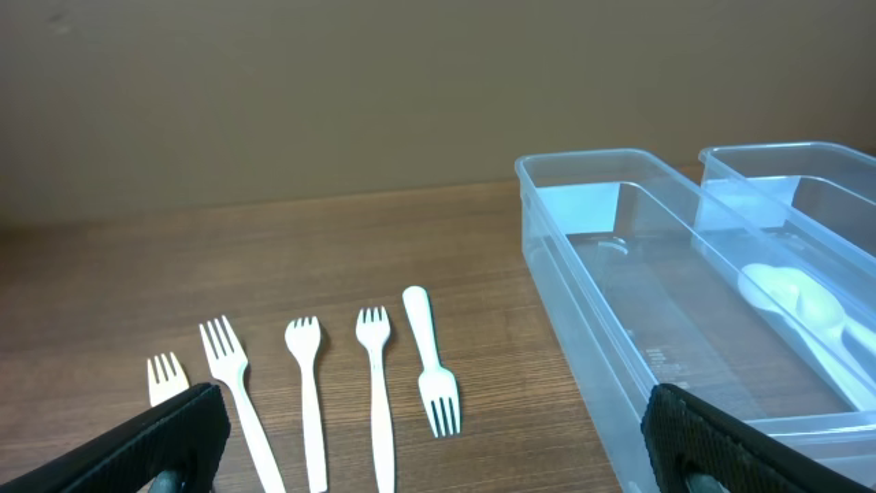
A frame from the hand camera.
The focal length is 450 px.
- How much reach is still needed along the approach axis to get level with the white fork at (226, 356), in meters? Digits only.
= 0.211
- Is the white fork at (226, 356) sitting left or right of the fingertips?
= left
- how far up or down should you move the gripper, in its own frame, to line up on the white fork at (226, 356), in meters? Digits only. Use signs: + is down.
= 0.163
